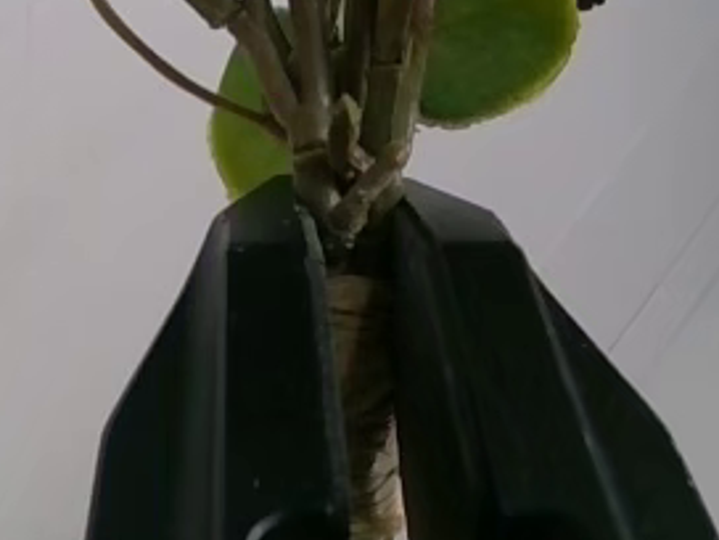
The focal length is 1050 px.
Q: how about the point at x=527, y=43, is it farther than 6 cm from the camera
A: yep
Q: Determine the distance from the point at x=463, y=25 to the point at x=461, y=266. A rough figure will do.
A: About 3 cm, straight-line.
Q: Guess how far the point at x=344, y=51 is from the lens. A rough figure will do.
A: Roughly 10 cm from the viewpoint.
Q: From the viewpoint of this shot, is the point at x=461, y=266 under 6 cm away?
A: nope
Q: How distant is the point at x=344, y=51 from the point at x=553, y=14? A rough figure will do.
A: 3 cm or so.
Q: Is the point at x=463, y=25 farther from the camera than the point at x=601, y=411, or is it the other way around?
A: The point at x=463, y=25.
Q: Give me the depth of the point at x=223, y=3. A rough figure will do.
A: The depth is 10 cm.
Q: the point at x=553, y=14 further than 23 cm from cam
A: nope
